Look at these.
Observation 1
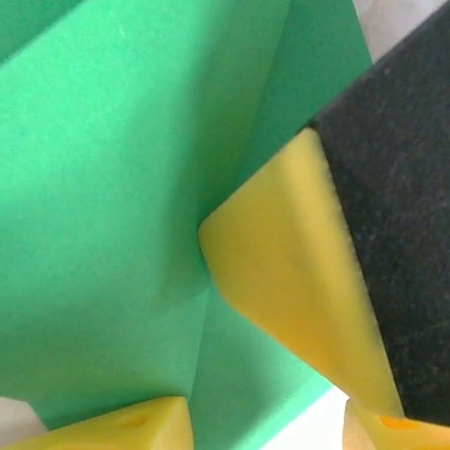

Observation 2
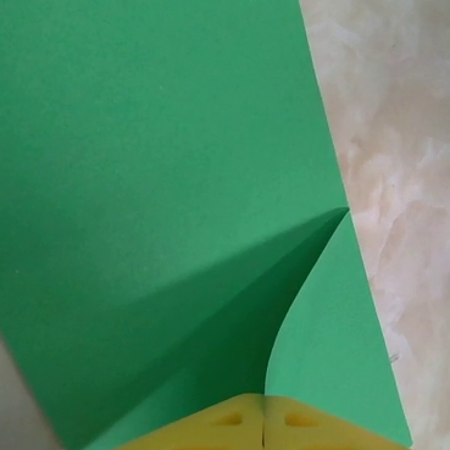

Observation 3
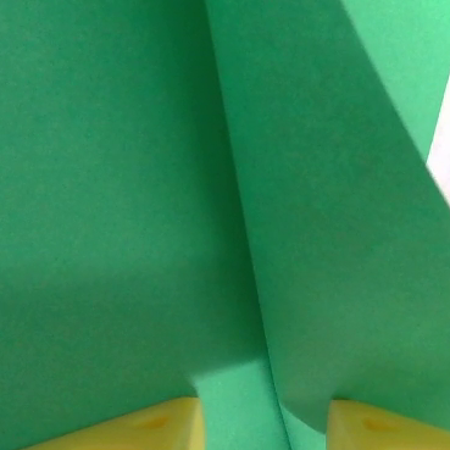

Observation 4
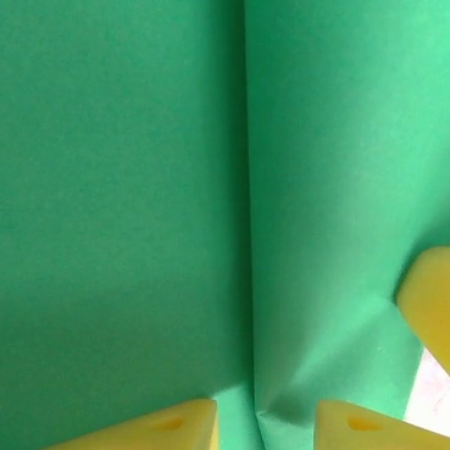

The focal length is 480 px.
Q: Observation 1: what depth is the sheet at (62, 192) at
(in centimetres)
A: 7.8cm
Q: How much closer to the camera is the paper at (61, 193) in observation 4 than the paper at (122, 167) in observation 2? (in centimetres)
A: 3.7cm
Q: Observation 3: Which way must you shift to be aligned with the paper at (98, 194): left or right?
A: left
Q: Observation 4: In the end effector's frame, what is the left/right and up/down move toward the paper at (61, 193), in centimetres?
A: left 2.6cm, up 5.1cm
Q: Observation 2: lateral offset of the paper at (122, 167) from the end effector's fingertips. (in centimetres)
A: left 2.9cm
